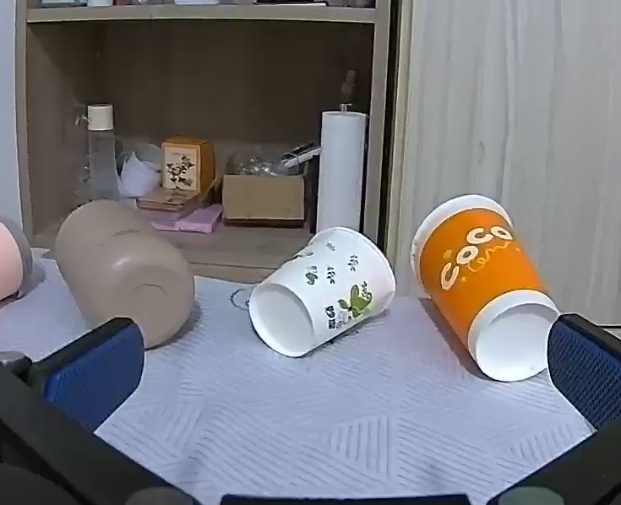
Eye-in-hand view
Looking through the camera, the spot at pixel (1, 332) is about 39 centimeters away.
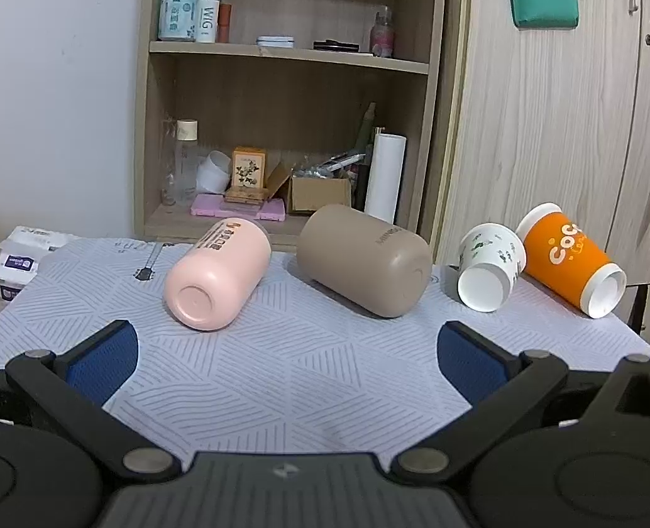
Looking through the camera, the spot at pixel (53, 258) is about 41 centimeters away.
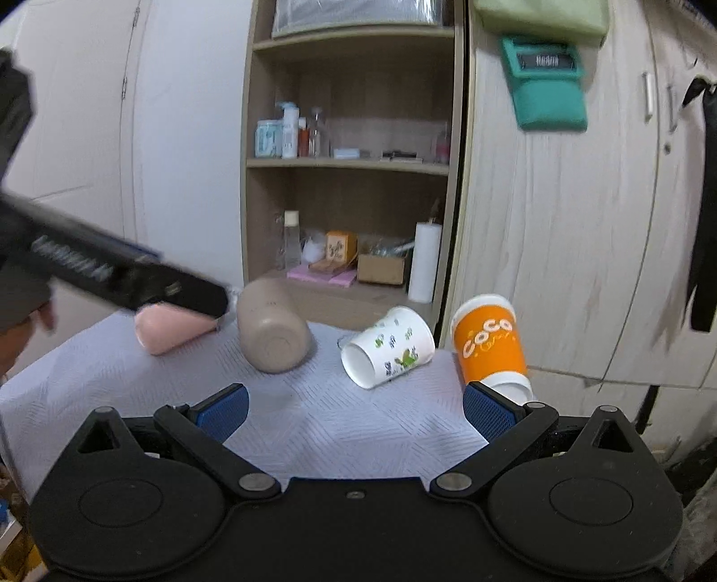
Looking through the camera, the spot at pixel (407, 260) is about 83 centimeters away.
